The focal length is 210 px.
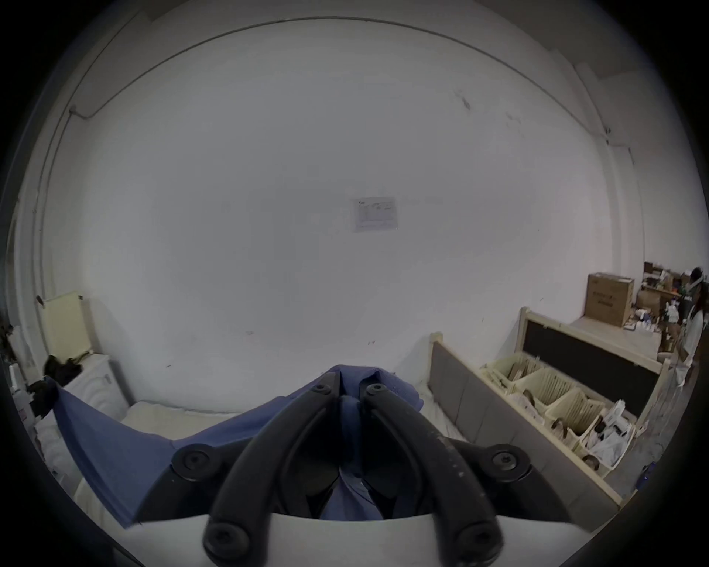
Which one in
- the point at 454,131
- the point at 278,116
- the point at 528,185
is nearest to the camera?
the point at 278,116

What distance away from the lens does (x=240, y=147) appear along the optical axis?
0.794m

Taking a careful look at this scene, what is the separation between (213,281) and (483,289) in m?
1.508

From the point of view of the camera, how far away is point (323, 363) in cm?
103.7

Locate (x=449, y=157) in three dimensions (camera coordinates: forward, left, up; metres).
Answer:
(0.984, -0.546, 0.727)

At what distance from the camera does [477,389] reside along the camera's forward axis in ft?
2.013

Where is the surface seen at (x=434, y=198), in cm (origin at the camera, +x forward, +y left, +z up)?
(100.6, -42.2, 45.3)

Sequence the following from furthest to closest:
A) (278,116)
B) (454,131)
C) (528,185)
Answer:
(528,185), (454,131), (278,116)

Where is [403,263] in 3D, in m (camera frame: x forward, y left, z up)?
(1.031, -0.247, 0.104)

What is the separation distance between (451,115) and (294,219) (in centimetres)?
116.5

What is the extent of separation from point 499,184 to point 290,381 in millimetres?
1747

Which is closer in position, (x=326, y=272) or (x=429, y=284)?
(x=326, y=272)

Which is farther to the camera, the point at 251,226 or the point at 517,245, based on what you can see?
the point at 517,245

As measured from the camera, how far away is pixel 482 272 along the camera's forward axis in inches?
44.11

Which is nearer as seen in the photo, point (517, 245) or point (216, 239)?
point (216, 239)

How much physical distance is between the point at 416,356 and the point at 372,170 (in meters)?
1.030

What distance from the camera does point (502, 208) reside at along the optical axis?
1.081m

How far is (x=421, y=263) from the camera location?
104.7 cm

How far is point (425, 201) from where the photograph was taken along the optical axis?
3.285 feet

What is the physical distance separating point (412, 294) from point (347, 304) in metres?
0.340

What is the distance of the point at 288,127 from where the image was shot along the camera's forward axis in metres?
0.822

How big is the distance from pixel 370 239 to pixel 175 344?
1.234 meters

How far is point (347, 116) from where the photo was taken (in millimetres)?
862
